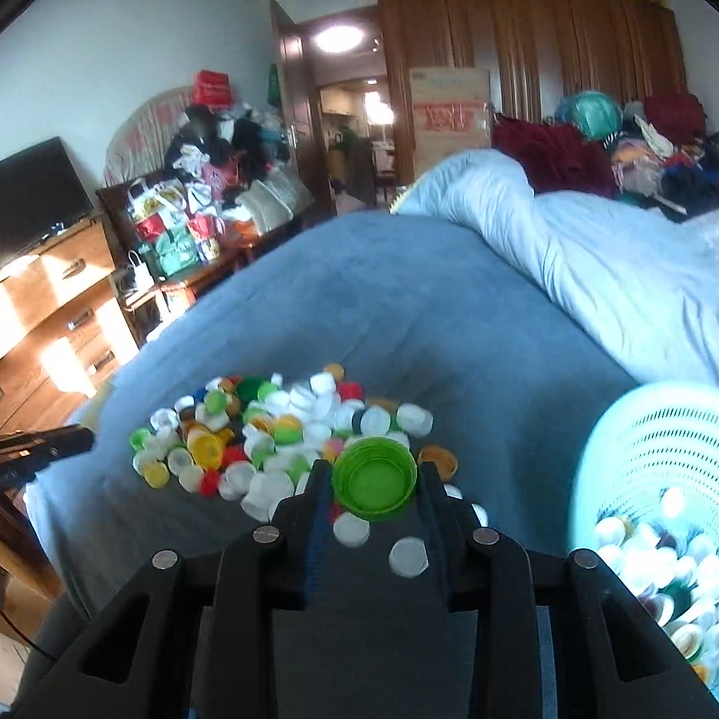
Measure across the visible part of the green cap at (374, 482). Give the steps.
Real size ≈ 3.0 cm
Endpoints: (374, 436), (374, 521)
Size in the image = 521 - 436 = 85 px
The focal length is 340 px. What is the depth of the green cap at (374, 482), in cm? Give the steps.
Distance from the camera = focal length * real size / size in the image = 340 * 3.0 / 85 = 12.0 cm
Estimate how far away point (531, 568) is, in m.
0.065
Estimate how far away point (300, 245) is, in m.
0.975
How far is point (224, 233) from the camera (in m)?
1.423
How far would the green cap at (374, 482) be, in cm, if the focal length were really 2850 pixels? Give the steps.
Distance from the camera = focal length * real size / size in the image = 2850 * 3.0 / 85 = 100.6 cm
